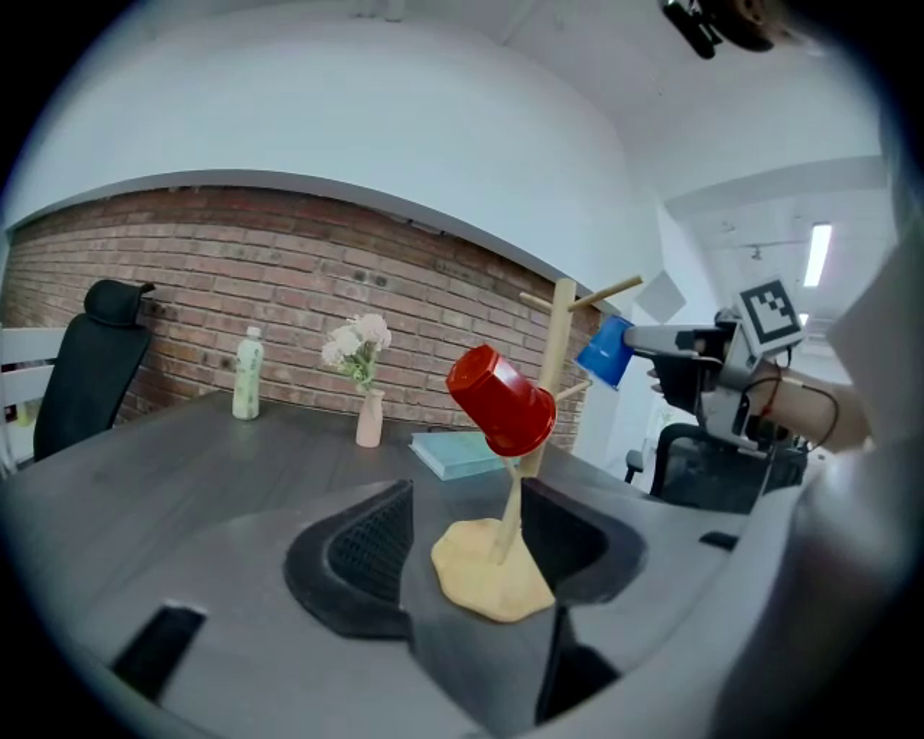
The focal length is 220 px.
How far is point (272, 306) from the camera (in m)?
0.532
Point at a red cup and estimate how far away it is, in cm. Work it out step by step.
Location: (514, 414)
Opposite edges: (476, 424), (524, 376)
Size in the image = √((524 − 476)² + (424 − 376)²) = 68 px
True size ≈ 5.1 cm
Distance = focal length × true size / size in the image = 220 × 5.1 / 68 = 16.5 cm
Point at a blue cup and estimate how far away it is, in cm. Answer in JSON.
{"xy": [604, 358], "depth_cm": 22.0}
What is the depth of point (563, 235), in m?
0.748
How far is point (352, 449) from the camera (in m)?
0.435
